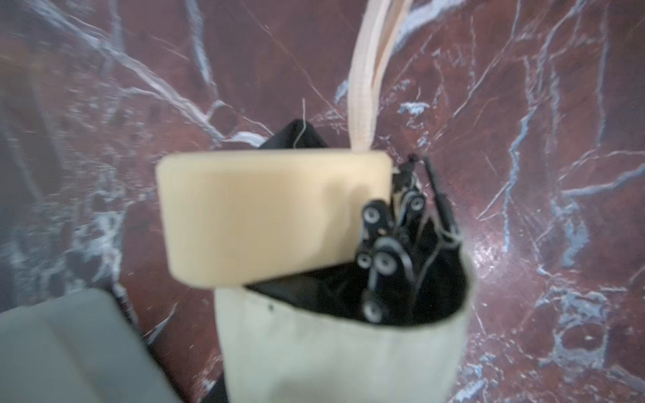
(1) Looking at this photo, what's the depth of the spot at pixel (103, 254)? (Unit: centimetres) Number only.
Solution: 18.1
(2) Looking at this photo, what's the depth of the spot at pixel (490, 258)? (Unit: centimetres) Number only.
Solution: 13.0
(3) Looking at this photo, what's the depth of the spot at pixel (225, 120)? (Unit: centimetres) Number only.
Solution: 15.0
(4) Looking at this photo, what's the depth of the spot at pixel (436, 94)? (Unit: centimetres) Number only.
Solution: 12.6
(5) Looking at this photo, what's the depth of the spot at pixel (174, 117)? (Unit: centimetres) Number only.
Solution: 15.7
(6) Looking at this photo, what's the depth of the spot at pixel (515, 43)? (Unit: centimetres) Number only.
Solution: 11.7
